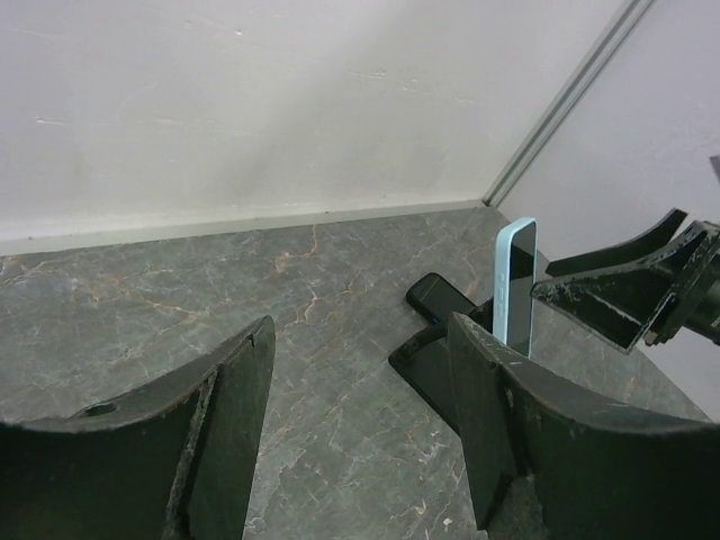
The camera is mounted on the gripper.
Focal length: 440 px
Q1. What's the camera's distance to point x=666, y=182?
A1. Around 66.3 centimetres.

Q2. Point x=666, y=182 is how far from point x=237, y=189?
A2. They're about 62.7 centimetres apart.

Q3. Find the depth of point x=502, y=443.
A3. Roughly 9.2 centimetres from the viewpoint.

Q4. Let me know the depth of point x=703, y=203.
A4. Roughly 63.4 centimetres from the viewpoint.

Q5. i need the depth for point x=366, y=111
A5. Approximately 52.1 centimetres.

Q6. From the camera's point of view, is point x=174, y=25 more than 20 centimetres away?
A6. Yes

